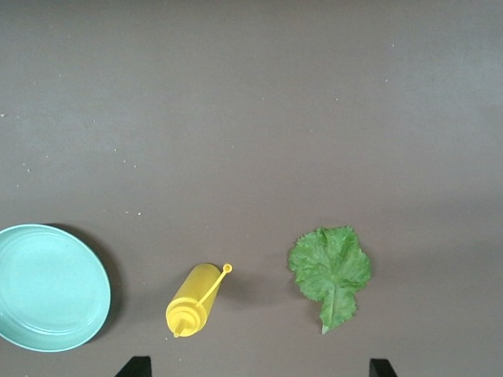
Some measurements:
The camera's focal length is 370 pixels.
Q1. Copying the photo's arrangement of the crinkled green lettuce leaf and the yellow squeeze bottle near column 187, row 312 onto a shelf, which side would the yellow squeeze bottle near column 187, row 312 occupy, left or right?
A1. left

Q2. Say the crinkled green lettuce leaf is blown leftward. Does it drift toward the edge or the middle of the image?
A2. the middle

